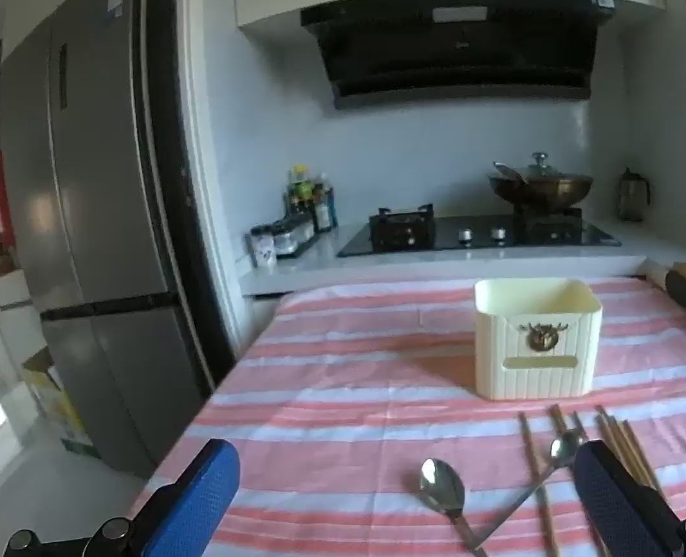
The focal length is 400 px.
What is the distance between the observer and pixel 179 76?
2.663 feet

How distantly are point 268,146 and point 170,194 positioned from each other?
1.415 feet

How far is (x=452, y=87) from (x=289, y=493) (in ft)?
4.131

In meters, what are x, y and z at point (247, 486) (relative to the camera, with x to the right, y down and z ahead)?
(-0.117, 0.231, 0.400)

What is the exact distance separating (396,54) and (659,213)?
3.264 ft

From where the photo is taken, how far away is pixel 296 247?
1.157 metres

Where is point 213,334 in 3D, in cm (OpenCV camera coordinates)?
(-34.9, 14.0, 102.3)

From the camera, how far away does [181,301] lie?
1.021m

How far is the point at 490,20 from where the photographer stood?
0.975 metres

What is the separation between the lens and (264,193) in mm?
1211

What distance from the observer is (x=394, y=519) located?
0.327m

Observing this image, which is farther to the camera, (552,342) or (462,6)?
(462,6)

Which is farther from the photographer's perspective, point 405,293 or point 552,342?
point 405,293

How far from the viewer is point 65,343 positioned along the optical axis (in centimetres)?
125.3

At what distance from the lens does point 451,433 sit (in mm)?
429

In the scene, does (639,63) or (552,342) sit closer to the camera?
(552,342)

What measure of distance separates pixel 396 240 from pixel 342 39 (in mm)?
678

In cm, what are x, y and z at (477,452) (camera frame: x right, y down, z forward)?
(14.6, 19.2, 39.1)

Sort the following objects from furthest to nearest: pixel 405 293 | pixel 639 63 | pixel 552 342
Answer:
pixel 639 63 → pixel 405 293 → pixel 552 342

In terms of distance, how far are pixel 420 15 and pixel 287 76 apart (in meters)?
0.593

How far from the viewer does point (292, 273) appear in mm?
990

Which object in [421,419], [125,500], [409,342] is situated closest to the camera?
[421,419]

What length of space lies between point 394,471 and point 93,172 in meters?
1.116
